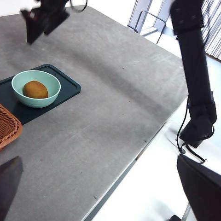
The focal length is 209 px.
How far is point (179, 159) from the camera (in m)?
0.120
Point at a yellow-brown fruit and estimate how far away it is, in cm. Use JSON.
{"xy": [35, 88], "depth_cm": 54.3}
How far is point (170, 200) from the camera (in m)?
0.468
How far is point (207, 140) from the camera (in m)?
0.642
